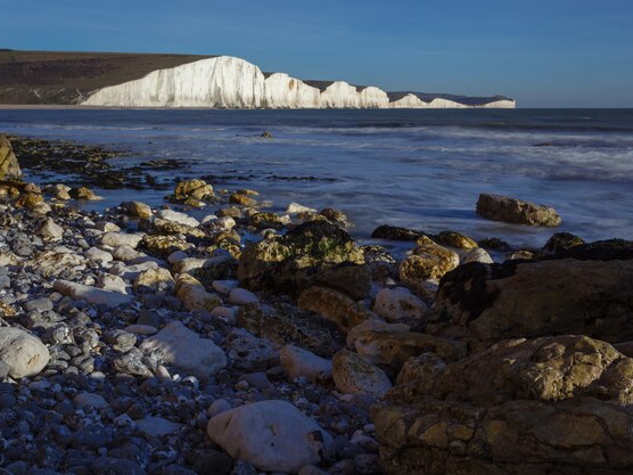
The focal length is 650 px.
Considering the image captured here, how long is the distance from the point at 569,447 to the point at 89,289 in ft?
12.6

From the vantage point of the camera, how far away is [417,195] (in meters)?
13.8

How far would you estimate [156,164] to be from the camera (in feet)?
64.9

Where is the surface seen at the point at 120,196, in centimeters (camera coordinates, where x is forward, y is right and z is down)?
(1324, -397, -83)

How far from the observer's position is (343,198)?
43.6 ft

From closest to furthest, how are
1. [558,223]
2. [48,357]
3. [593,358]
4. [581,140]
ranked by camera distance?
[593,358] < [48,357] < [558,223] < [581,140]

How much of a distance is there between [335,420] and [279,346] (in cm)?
124

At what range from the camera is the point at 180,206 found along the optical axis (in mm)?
11839

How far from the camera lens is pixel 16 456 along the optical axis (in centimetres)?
261

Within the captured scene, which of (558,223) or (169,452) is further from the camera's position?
(558,223)

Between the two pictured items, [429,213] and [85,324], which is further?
[429,213]

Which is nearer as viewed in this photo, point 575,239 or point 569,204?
point 575,239

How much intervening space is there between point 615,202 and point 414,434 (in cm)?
1231

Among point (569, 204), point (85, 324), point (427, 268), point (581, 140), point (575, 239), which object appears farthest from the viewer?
point (581, 140)

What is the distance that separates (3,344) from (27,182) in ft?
37.5

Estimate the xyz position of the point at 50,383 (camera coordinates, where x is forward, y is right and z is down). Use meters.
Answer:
(3.36, -1.36, 0.75)

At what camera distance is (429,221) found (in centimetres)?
1083

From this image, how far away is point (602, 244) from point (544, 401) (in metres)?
3.99

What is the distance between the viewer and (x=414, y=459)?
234 cm

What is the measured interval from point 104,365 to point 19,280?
1912mm

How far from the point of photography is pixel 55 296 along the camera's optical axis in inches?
189

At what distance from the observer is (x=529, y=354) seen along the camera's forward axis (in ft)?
8.08

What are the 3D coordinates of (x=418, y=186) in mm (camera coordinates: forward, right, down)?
(15308, 2408, -1210)
